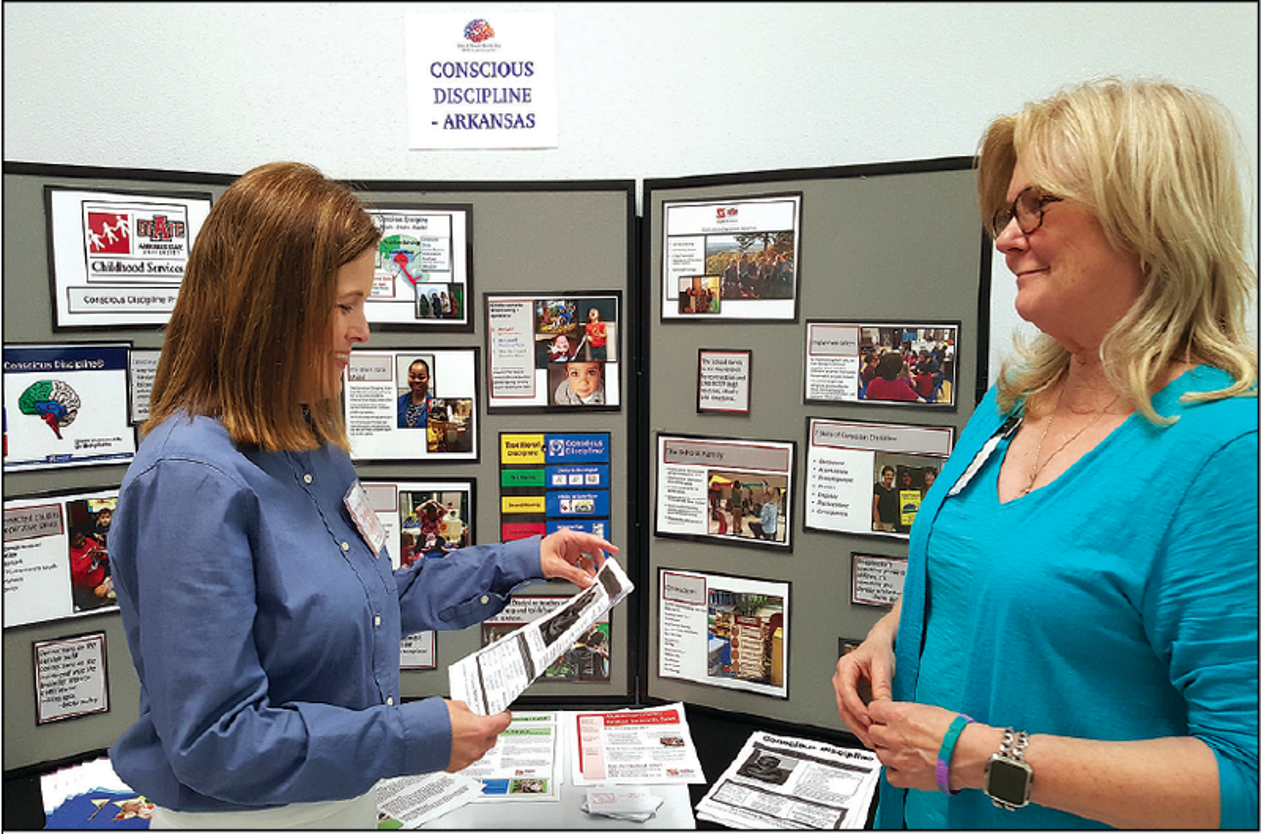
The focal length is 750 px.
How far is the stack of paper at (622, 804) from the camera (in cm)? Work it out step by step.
Opposite edges: (583, 803), (661, 805)
Real size ≈ 15.4 cm
Size in pixels = √((661 − 583)² + (805 − 803)²) = 78 px
Distance from the camera = focal length × real size / size in pixels = 750 × 15.4 / 78 = 148.1 cm
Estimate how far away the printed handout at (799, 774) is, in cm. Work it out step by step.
Opposite edges: (709, 789), (868, 817)
Real size ≈ 32.8 cm
Size in pixels = √((868 − 709)² + (817 − 789)²) = 161 px
Distance from the camera = focal length × real size / size in pixels = 750 × 32.8 / 161 = 152.8 cm
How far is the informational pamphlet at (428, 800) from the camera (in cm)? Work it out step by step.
Opposite edges: (376, 805), (482, 793)
Real size ≈ 21.6 cm
Size in pixels = √((482 − 376)² + (805 − 793)²) = 107 px
Distance from the camera = focal length × real size / size in pixels = 750 × 21.6 / 107 = 151.4 cm
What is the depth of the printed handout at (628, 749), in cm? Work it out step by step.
Opposite edges: (570, 758), (694, 746)
Real size ≈ 27.6 cm
Size in pixels = √((694 − 570)² + (758 − 746)²) = 125 px
Distance from the camera = focal length × real size / size in pixels = 750 × 27.6 / 125 = 165.6 cm
